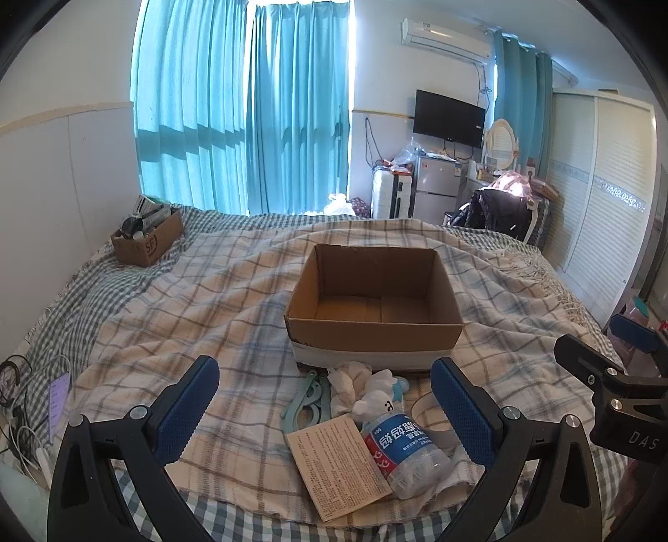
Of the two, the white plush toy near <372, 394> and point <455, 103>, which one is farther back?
It would be point <455, 103>.
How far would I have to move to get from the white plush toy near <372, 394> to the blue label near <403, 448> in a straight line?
Around 75mm, point to point.
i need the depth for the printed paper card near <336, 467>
Looks like 204mm.
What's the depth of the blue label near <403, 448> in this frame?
That's 198mm.
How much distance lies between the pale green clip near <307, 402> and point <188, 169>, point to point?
Approximately 1351mm.
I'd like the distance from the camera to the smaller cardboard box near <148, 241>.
The camera is 580mm from the smaller cardboard box near <148, 241>.
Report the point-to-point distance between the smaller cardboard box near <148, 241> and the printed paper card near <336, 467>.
Around 691mm, point to point.
